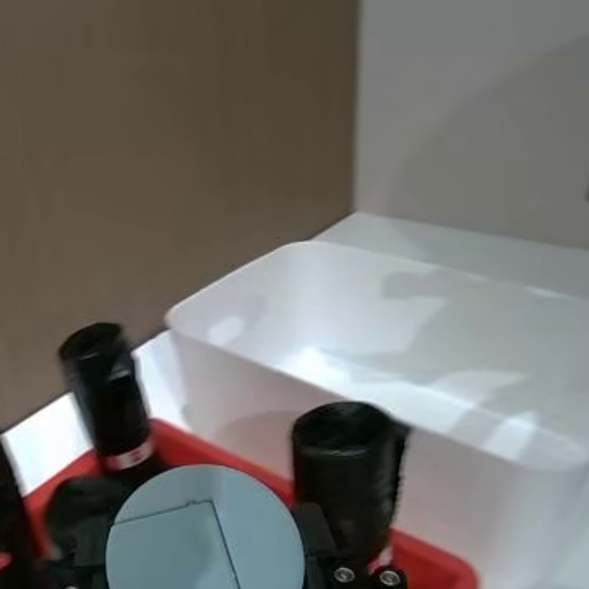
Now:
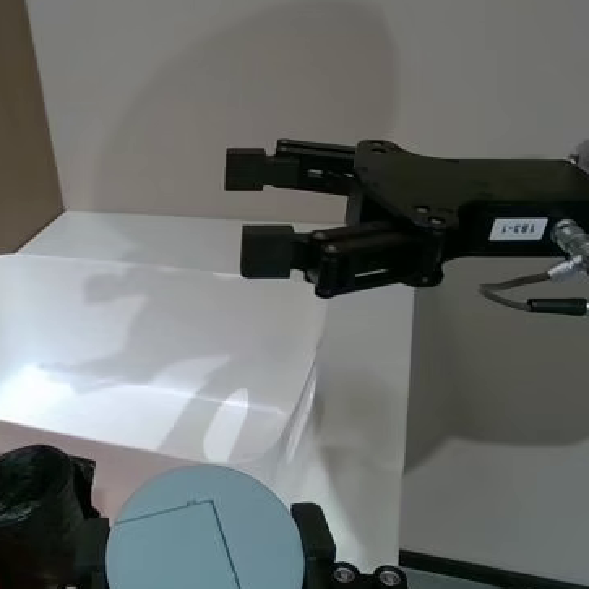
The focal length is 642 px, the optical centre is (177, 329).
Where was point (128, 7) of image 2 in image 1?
[466, 14]
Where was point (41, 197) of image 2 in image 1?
[333, 197]
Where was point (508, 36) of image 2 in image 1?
out of view
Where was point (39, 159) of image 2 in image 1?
[341, 159]
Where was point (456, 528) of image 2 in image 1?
out of view
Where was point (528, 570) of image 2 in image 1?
out of view
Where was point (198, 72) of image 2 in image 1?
[530, 83]
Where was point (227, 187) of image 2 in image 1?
out of view
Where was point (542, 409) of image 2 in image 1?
out of view
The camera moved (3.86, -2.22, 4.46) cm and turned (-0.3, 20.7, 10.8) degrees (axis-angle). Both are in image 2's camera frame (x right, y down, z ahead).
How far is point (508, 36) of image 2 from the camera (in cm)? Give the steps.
In image 1: out of view, so can't triangulate
Estimated depth ≈ 62.5 cm
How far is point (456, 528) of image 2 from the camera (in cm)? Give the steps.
In image 1: out of view, so can't triangulate
Estimated depth ≈ 103.6 cm
